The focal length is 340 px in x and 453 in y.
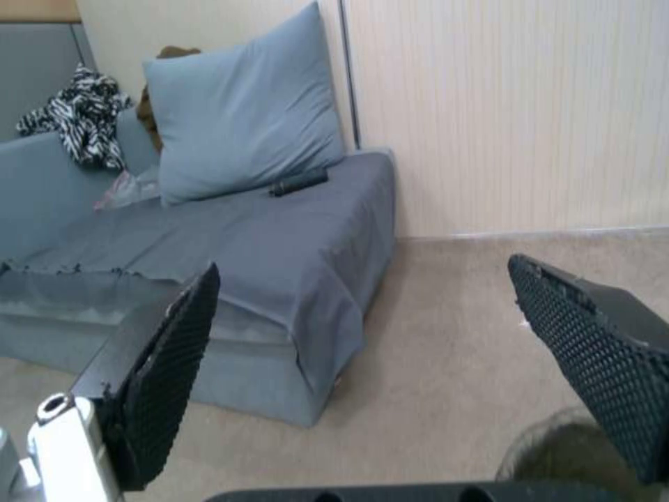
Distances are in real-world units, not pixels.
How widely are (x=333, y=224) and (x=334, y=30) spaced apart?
660 mm

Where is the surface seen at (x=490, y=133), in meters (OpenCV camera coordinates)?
(0.508, -0.299, 1.095)

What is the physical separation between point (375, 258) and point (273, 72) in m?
0.599

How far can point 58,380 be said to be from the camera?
3.456 ft

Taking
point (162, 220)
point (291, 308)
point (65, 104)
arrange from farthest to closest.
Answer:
point (65, 104) > point (162, 220) > point (291, 308)

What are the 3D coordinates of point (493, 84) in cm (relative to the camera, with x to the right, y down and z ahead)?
(49.5, -40.1, 104.6)

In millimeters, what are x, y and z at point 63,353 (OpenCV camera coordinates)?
(-810, 216, 1028)

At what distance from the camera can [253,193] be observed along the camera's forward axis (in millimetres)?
1065

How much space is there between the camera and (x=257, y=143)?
3.644ft

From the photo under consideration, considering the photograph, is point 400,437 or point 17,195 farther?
point 17,195

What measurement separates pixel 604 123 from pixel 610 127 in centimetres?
2.0

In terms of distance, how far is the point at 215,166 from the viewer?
1.107 meters

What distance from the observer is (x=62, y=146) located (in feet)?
4.324

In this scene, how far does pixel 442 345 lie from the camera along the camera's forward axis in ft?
2.767

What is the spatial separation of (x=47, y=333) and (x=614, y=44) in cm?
172.5

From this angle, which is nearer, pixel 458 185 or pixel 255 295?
pixel 255 295

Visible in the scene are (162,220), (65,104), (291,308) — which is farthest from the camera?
(65,104)

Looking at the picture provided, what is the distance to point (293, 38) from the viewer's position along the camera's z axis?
1137mm

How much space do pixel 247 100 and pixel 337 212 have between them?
53.3 cm

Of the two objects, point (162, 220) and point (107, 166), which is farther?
point (107, 166)

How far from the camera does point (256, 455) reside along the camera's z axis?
2.288 feet

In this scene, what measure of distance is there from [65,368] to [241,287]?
2.723 feet

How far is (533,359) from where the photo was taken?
74.1 cm
